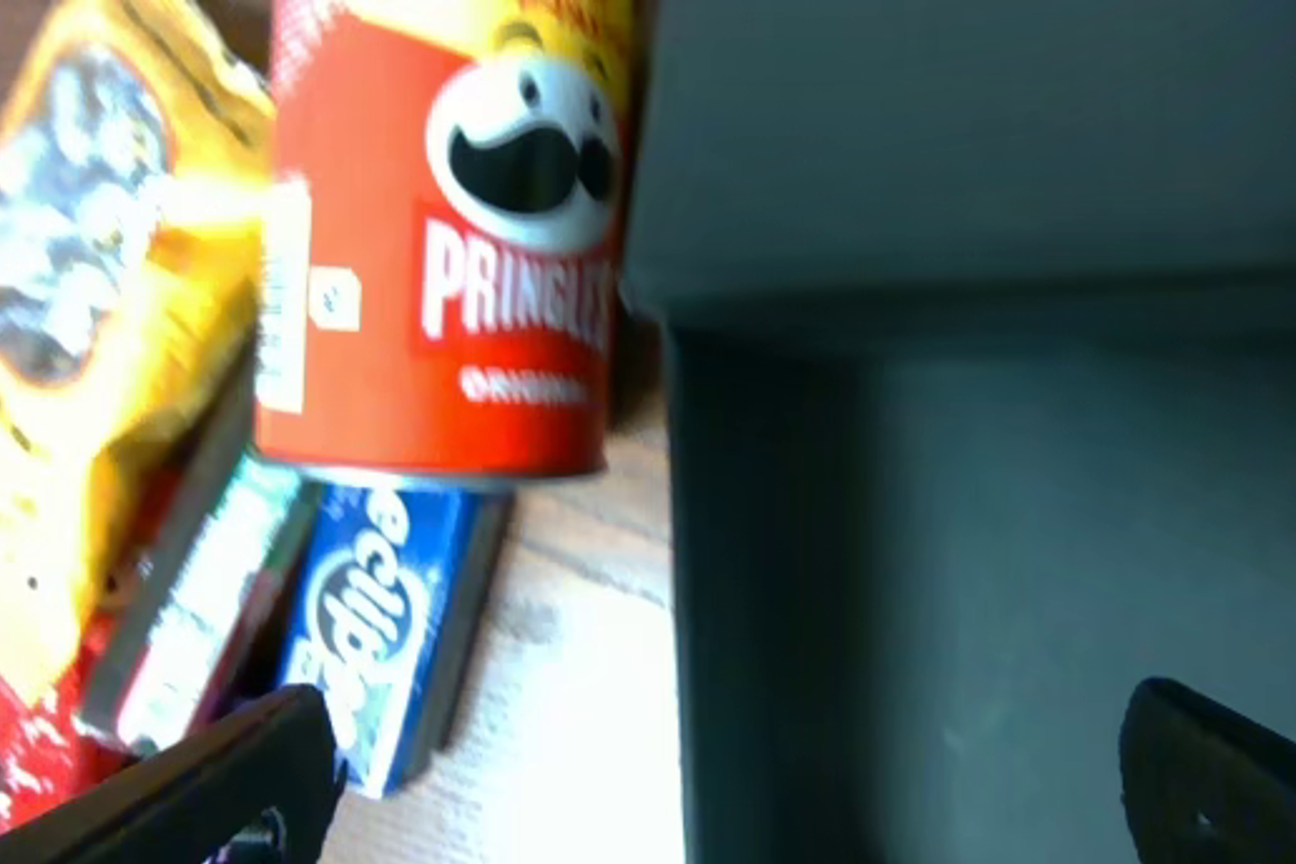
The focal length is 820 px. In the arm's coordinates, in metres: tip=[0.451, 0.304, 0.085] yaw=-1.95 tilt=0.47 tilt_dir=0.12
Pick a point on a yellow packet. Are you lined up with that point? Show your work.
Yellow packet: at (96, 275)
Where the gripper would land: (816, 595)
Gap right in the picture ≈ -0.165 m
Gap up in the picture ≈ 0.073 m
Picture right, in the arm's axes = (cos(yaw), sin(yaw)) = (cos(-1.95), sin(-1.95)) = (-0.370, -0.929)
Picture up, in the arm's axes = (-sin(yaw), cos(yaw)) = (0.929, -0.370)
Move = gap right * picture right + gap up * picture up = -0.165 * (-0.370, -0.929) + 0.073 * (0.929, -0.370) = (0.129, 0.126) m
Target = tip + move = (0.451, 0.304) + (0.129, 0.126) = (0.580, 0.430) m
Length of the move = sqrt(0.129^2 + 0.126^2) = 0.180 m
Lined up (within 0.02 m)? 0.180 >= 0.02, so no
